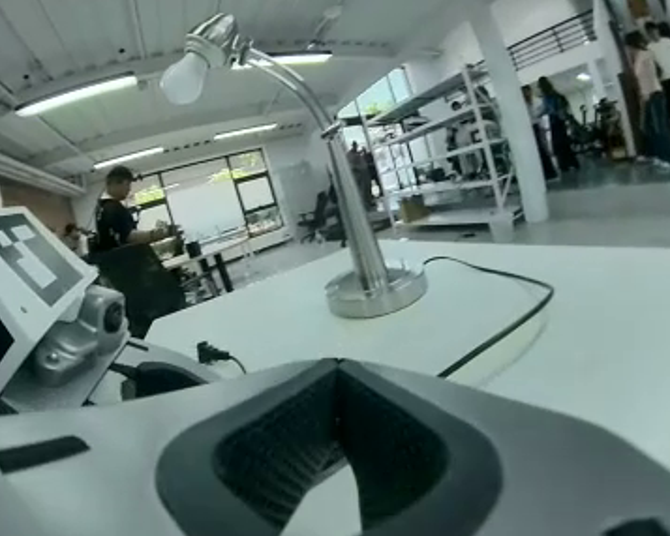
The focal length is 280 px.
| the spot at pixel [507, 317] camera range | 0.26m |
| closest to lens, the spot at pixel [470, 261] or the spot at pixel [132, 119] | the spot at pixel [470, 261] |
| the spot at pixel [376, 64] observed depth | 3.77m |
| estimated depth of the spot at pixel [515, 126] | 2.51m |
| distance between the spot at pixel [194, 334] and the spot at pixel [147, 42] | 3.15m |
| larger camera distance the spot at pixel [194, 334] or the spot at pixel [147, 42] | the spot at pixel [147, 42] |
